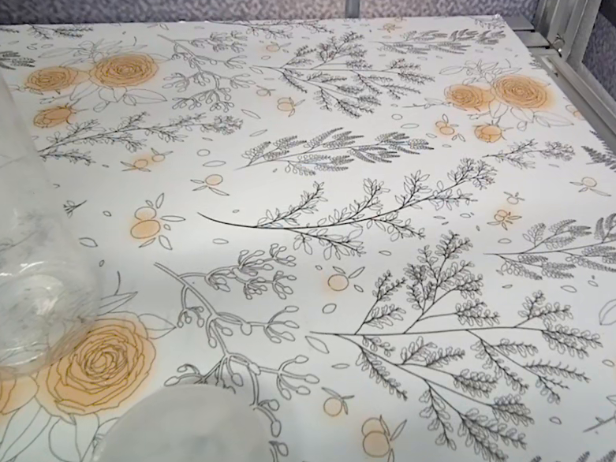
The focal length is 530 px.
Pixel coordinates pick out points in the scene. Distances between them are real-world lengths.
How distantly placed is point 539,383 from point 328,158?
0.513ft

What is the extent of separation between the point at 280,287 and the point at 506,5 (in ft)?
1.26

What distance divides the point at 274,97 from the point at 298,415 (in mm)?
201

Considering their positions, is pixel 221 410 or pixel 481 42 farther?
pixel 481 42

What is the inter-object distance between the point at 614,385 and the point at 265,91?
25.0 centimetres

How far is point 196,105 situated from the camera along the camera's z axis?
332 millimetres

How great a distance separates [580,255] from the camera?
249mm

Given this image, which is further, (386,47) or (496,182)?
(386,47)

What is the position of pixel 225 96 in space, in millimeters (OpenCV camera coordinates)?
(-49, -79, 338)

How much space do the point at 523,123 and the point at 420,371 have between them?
0.622 ft

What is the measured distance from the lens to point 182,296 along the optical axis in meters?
0.23

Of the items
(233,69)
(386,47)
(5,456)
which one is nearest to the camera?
(5,456)

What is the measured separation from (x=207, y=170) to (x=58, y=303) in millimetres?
107

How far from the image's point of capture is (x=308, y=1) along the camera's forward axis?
0.46 metres

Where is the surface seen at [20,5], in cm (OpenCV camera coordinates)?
(-21.7, -16.3, 43.3)

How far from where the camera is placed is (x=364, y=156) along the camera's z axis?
0.30 metres

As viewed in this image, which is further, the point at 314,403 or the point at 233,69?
the point at 233,69

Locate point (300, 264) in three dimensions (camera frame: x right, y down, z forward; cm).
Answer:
(-0.1, 1.4, 24.6)

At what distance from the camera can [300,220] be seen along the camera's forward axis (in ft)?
0.87

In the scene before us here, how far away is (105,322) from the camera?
0.23m

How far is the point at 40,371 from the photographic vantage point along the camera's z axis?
21.3 cm

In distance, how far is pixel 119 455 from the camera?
0.622 ft

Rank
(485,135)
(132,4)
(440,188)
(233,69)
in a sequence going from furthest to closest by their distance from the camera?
(132,4) → (233,69) → (485,135) → (440,188)
